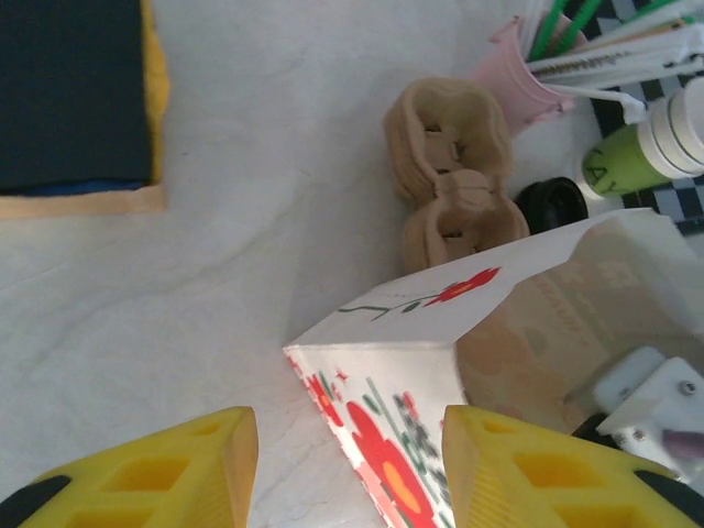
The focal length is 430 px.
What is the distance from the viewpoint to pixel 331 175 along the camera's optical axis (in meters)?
0.429

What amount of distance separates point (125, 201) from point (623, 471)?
1.149 feet

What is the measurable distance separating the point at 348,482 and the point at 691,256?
0.310m

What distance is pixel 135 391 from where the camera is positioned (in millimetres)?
335

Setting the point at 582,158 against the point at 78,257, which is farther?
the point at 582,158

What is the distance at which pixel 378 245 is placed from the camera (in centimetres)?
43.0

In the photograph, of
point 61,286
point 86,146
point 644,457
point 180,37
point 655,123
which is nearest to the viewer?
point 644,457

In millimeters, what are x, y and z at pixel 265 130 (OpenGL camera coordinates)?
(-77, 130, -415)

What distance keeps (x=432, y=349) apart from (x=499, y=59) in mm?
375

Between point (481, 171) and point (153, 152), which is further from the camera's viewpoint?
point (481, 171)

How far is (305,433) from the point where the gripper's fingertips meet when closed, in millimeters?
300

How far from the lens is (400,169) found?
1.258 feet

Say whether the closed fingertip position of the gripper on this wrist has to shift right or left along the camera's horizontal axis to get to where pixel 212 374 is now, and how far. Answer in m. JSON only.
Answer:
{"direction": "left", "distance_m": 0.110}

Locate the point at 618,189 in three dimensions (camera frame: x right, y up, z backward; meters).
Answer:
(0.319, 0.089, -0.501)

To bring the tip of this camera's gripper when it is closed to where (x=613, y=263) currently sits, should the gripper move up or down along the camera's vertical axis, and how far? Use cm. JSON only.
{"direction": "up", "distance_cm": 3.6}

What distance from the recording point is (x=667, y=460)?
0.144m

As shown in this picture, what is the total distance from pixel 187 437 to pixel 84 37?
377 mm

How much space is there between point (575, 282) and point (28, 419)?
0.372 metres

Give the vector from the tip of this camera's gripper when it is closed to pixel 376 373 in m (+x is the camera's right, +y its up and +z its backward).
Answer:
(0.013, -0.013, -0.102)

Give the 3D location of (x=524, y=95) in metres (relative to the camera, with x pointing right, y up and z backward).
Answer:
(0.169, 0.162, -0.407)

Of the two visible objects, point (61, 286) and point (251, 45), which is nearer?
point (61, 286)

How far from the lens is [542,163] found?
1.724 ft

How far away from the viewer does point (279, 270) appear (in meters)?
0.392

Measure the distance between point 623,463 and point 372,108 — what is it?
0.443 m

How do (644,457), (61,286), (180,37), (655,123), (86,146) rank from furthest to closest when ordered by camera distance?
(655,123)
(180,37)
(61,286)
(86,146)
(644,457)

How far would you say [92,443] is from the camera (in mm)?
318

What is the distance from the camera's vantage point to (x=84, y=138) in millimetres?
313
